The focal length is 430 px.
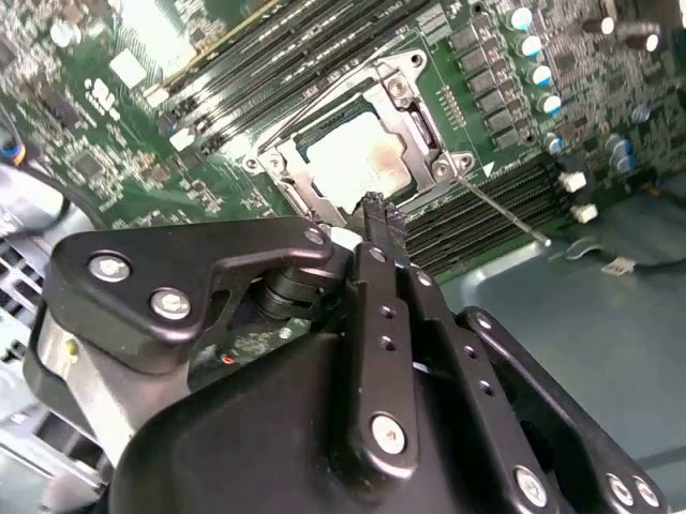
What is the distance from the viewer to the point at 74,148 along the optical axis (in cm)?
21.6

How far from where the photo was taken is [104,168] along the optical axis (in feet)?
0.73

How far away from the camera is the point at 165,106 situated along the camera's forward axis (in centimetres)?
19.1

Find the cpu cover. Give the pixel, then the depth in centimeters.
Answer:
(413,119), 19.9 centimeters

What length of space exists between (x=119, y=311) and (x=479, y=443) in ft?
0.20

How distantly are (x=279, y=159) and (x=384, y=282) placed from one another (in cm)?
12.6

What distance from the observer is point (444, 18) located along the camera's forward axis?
0.18 m

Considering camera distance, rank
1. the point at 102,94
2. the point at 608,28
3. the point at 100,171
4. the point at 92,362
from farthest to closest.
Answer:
the point at 100,171 > the point at 102,94 > the point at 608,28 > the point at 92,362

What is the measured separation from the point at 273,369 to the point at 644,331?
0.17 m

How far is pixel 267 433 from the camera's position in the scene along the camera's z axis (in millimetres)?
62

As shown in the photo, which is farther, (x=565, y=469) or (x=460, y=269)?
(x=460, y=269)

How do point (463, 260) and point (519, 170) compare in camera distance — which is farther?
point (463, 260)

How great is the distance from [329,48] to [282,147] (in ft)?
0.16

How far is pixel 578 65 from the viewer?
0.19m

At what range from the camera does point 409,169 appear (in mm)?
211

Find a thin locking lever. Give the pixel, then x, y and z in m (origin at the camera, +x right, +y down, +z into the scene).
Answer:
(504, 210), at (0.088, -0.024, 0.228)

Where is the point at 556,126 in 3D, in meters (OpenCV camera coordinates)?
(0.105, -0.062, 0.206)

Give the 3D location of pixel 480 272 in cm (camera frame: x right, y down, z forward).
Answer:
(8.1, 1.0, 24.7)

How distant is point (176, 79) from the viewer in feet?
0.64
